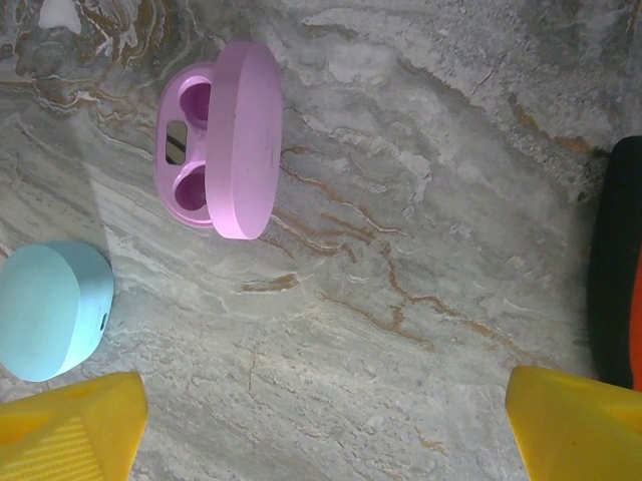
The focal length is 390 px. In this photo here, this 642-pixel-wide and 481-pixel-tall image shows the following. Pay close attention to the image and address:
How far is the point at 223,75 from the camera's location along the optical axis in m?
0.102

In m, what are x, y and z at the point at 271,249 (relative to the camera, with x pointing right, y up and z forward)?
(-0.021, -0.003, 0.159)

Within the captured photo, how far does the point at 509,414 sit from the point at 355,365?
0.233ft

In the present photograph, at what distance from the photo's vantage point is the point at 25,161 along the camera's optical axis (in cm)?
17.9

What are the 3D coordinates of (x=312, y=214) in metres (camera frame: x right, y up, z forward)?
(-0.004, 0.010, 0.154)

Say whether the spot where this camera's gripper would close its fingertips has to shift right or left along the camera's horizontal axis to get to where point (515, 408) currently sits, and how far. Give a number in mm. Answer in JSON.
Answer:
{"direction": "right", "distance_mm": 44}

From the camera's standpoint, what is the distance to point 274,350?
0.537ft

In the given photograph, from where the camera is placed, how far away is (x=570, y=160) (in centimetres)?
13.4

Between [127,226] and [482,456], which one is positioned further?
[127,226]

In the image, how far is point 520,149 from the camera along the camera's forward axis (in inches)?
5.39

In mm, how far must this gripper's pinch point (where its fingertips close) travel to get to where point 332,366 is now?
68

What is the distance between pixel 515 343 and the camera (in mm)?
144

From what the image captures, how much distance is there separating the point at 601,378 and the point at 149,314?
0.176 meters

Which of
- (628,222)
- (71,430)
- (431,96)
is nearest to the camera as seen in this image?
(71,430)

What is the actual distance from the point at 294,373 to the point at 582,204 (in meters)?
0.125

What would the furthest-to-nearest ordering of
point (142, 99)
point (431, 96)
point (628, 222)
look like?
point (142, 99), point (431, 96), point (628, 222)

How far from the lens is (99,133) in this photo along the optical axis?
0.557ft

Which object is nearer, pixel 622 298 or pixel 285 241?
pixel 622 298

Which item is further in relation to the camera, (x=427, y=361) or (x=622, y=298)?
(x=427, y=361)

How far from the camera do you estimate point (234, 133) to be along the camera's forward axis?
0.102 metres

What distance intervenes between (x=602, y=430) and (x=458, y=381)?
89 mm

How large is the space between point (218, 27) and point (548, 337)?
173 mm

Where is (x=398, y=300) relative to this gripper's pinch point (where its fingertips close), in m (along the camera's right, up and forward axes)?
(0.028, 0.013, 0.058)

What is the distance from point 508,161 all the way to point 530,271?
4.0cm

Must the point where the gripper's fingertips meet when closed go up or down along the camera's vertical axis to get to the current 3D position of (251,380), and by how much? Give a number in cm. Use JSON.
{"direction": "down", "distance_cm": 2.4}

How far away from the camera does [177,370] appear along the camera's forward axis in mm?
174

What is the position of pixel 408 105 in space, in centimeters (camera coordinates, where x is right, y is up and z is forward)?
(3.2, 5.0, 14.3)
